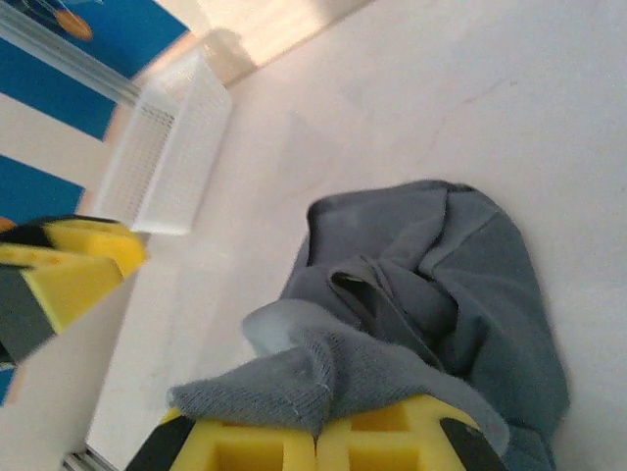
how far is the spot at <87, 281> from the spot at <230, 387> in real life
Give it in centimeters. A rough figure will do. -> approximately 16 cm
Are the camera and the spot at <87, 281> separated by more than 41 cm? Return a boolean. -> false
From the camera's viewpoint, is the spot at <391, 125> closer in than the spot at <230, 387>? Return a boolean. -> false
